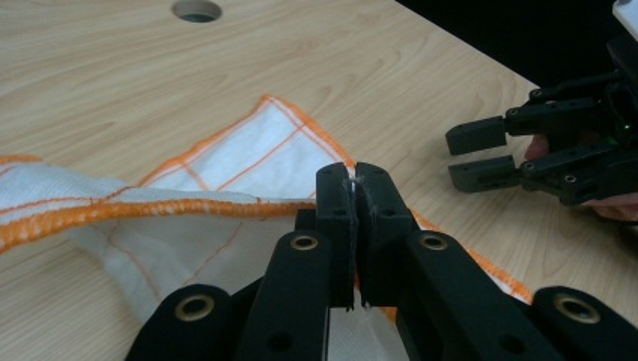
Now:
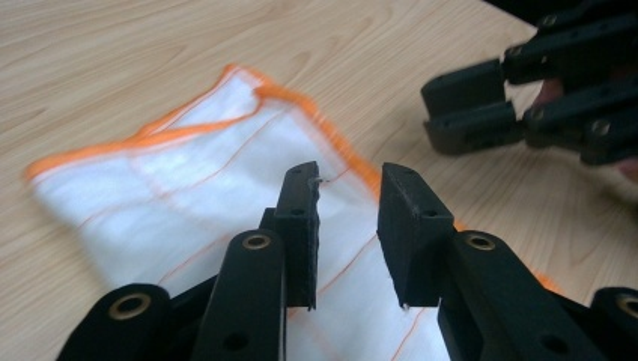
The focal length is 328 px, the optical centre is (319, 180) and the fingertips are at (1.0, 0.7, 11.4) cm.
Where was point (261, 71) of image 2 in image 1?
[291, 101]
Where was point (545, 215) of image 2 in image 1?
[525, 236]
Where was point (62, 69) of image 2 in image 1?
[126, 90]
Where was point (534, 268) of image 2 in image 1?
[514, 277]
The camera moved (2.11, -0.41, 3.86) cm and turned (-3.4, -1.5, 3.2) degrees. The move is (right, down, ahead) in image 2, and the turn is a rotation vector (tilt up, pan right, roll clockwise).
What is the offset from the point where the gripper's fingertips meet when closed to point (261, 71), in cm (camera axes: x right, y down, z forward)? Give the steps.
In image 1: (291, 101)
Lens distortion: small
With the camera's turn undone = (291, 101) rotated by (3.4, 1.5, -3.2) degrees = (294, 82)
Parallax in x = 294 - 261 = 33 px
Pixels from centre = 294 - 319 = -25 px
Depth = (focal length × move right - pixels from centre × move ahead) / parallax = (328 × 2.11 - (-25) × 3.86) / 33 = (692.08 - (-96.5)) / 33 = 788.58 / 33 = 23.9 cm
Right of the camera = (x - centre x) × depth / focal length = (261 - 319) × 23.9 / 328 = -4.2 cm
Down from the camera = (y - centre y) × depth / focal length = (71 - 180) × 23.9 / 328 = -7.9 cm
From the fingertips = (right, down, depth) - fingertips = (-4.2, -7.9, 23.9) - (1.0, 0.7, 11.4) = (-5.2, -8.6, 12.5) cm
Between the fingers? no
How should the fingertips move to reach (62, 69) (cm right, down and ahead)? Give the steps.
In image 1: (126, 90)
Lens distortion: small
With the camera's turn undone = (126, 90) rotated by (3.4, 1.5, -3.2) degrees = (129, 81)
Parallax in x = 129 - 62 = 67 px
Pixels from centre = 129 - 319 = -190 px
Depth = (focal length × move right - pixels from centre × move ahead) / parallax = (328 × 2.11 - (-190) × 3.86) / 67 = (692.08 - (-733.4)) / 67 = 1425.48 / 67 = 21.3 cm
Right of the camera ≈ -16.9 cm
Down from the camera ≈ -7.3 cm
From the fingertips = (right, down, depth) - fingertips = (-16.9, -7.3, 21.3) - (1.0, 0.7, 11.4) = (-17.9, -8.0, 9.9) cm
Between the fingers? no
